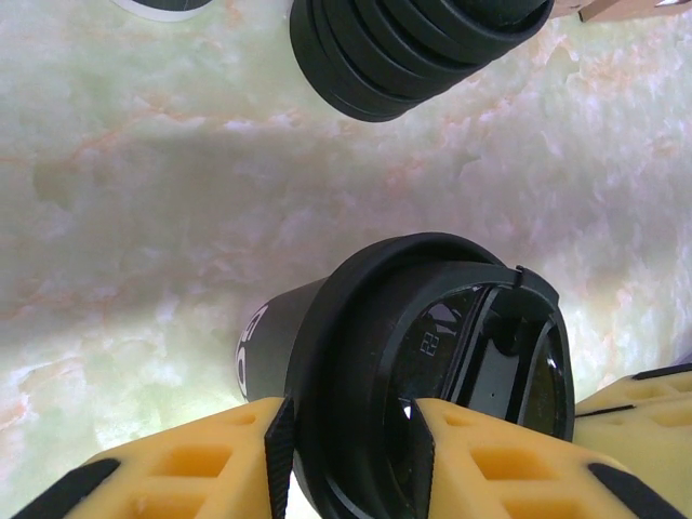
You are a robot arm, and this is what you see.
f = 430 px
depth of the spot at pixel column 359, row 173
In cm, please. Somewhere near 24.0 centimetres.
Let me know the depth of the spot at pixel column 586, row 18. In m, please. Roughly 0.365 metres from the viewpoint.
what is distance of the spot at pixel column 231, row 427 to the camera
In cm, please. 7.5 centimetres or so.
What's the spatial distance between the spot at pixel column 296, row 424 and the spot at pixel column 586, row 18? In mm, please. 426 millimetres
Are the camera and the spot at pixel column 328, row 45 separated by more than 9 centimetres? yes
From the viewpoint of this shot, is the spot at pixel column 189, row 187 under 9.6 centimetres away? no
